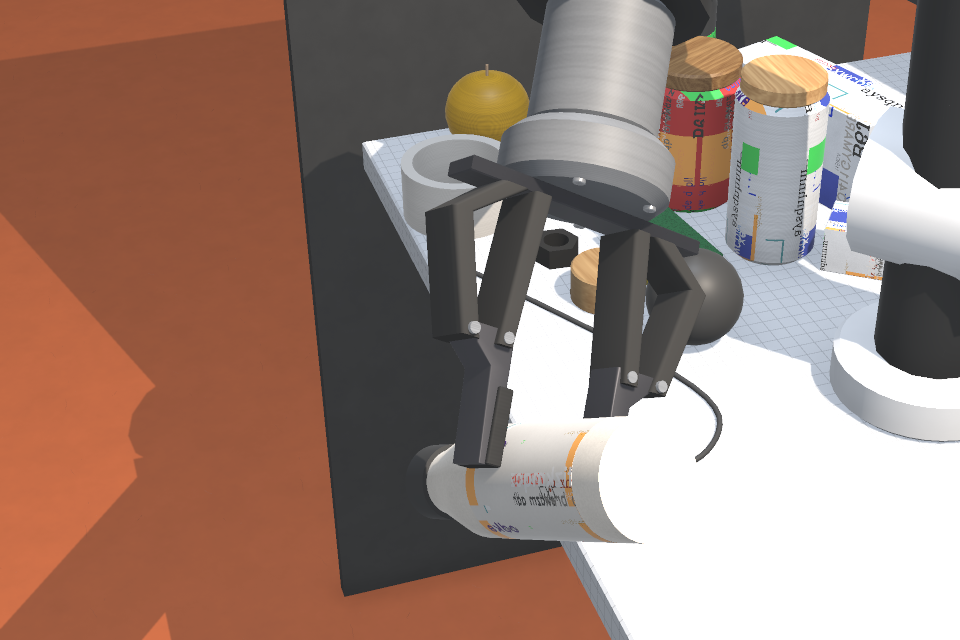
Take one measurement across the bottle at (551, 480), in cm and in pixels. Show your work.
Actual span ≈ 4.2 cm
Edge pixels: (551, 421), (551, 540)
Span in the image = 540 - 421 = 119 px
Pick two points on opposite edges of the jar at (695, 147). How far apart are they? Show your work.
Actual span ≈ 14.4 cm
Edge pixels: (688, 212), (707, 37)
Span in the image = √((707 - 688)² + (212 - 37)²) = 176 px
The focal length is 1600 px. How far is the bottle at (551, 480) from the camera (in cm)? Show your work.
Depth = focal length · actual span / span in the image = 1600 · 4.2 / 119 = 56.5 cm
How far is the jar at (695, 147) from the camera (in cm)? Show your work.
Depth = focal length · actual span / span in the image = 1600 · 14.4 / 176 = 130.9 cm
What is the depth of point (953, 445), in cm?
107.5
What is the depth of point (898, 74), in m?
1.543
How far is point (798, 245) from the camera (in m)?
1.253
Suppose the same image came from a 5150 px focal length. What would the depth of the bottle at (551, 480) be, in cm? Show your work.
Depth = focal length · actual span / span in the image = 5150 · 4.2 / 119 = 181.8 cm
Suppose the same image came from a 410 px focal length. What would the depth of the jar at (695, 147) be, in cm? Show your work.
Depth = focal length · actual span / span in the image = 410 · 14.4 / 176 = 33.5 cm
